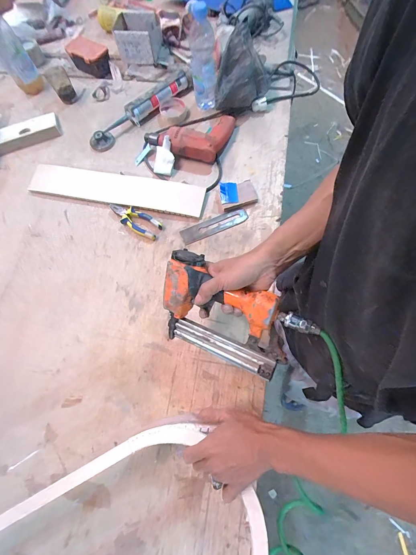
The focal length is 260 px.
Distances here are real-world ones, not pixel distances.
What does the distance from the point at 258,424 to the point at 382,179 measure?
0.36 m

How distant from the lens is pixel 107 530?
46.4 centimetres

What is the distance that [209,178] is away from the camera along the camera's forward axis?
0.72 meters

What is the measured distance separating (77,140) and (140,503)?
927 millimetres

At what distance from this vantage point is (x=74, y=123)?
0.82 meters

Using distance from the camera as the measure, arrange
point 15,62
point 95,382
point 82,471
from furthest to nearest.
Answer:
1. point 15,62
2. point 95,382
3. point 82,471

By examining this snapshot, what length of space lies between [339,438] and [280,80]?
3.173ft

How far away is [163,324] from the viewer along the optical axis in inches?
23.18

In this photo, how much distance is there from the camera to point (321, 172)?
1.69 metres

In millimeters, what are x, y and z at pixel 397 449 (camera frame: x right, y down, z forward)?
(203, 184, 273)

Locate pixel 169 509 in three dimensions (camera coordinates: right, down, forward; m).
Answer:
(-0.071, 0.428, 0.471)

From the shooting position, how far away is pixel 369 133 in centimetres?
25.3

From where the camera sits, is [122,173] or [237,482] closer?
[237,482]

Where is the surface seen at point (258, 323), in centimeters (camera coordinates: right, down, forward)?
(7.8, 7.0, 39.5)

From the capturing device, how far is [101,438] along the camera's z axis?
0.52 m

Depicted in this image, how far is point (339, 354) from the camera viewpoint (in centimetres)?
36.0

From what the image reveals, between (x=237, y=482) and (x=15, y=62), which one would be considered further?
(x=15, y=62)

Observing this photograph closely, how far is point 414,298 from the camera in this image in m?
0.23

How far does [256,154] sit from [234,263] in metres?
0.49

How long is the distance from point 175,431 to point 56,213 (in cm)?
61.9

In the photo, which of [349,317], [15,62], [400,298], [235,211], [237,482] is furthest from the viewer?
[15,62]

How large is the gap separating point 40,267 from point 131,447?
0.48m

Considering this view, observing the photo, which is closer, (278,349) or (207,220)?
(278,349)
